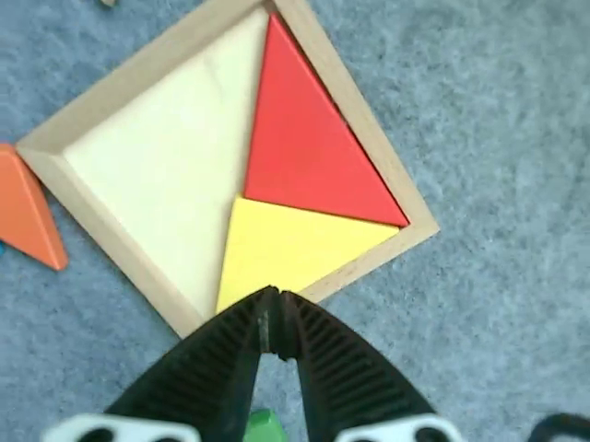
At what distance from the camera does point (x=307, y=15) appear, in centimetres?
14.5 centimetres.
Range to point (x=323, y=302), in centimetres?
It's about 18.8 centimetres away.
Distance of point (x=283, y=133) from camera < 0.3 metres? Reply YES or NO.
YES
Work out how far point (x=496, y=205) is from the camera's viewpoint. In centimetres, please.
17.7 centimetres, roughly.
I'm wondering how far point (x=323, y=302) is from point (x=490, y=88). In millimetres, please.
The distance is about 112 millimetres.
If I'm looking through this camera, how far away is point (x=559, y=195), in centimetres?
It's 17.6 centimetres away.
